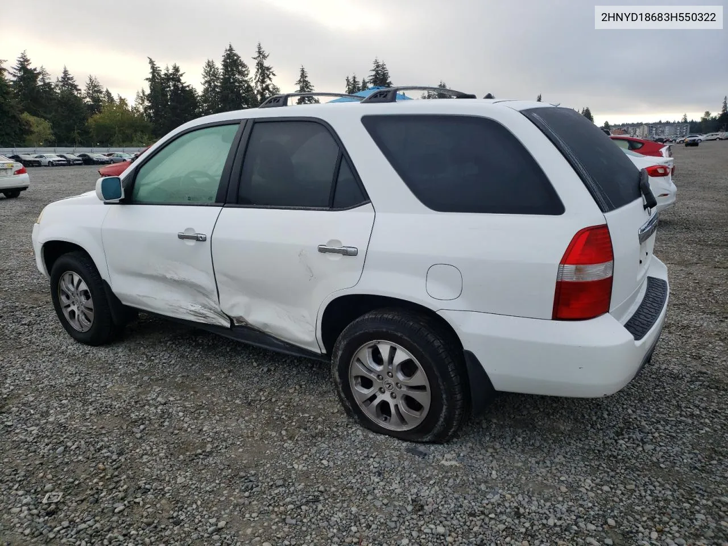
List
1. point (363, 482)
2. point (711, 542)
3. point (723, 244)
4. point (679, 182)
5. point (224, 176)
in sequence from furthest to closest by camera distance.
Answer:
point (679, 182) > point (723, 244) > point (224, 176) > point (363, 482) > point (711, 542)

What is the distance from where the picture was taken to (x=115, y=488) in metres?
2.63

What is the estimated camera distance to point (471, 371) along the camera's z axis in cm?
259

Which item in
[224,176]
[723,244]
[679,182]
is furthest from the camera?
[679,182]

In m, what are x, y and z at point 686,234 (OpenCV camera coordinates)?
(5.27, -0.64, 8.82)

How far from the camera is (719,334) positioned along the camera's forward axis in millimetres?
4359

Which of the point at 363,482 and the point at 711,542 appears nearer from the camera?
the point at 711,542

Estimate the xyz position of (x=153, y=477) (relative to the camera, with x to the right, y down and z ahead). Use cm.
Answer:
(-106, 103, 271)

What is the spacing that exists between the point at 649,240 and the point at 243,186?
7.91ft

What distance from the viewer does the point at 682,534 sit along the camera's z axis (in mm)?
2244

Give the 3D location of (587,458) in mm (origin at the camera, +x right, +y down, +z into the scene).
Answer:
(1154, 960, 2789)

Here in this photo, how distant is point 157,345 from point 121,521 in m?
2.12

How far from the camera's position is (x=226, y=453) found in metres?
2.91

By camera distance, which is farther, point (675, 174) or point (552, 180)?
point (675, 174)

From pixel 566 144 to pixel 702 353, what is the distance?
2.42 metres

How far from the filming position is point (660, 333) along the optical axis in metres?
2.91

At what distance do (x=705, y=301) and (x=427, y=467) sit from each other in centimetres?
393

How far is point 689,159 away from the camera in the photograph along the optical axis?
109 feet

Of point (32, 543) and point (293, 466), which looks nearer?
point (32, 543)

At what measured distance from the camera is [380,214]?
276 cm

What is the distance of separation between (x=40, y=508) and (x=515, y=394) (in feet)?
8.81

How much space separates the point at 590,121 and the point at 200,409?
2923 millimetres

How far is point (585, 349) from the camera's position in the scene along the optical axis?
2.34 meters
